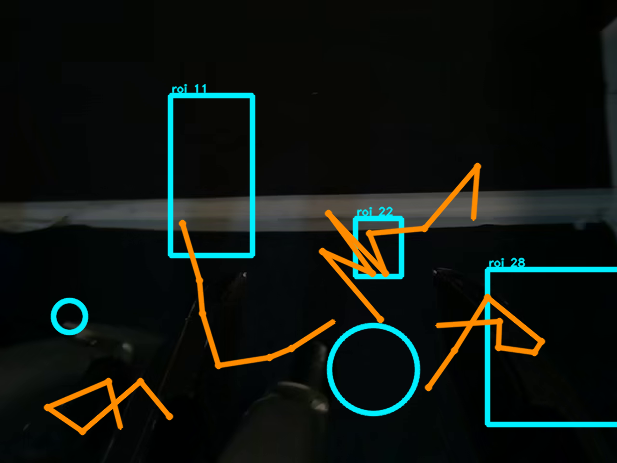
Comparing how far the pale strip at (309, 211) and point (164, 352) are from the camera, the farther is the pale strip at (309, 211).
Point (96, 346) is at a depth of 0.373m.
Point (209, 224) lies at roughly 0.667m from the camera.
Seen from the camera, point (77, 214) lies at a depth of 0.707m.
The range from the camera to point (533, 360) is 0.068m.
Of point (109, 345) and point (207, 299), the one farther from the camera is point (109, 345).
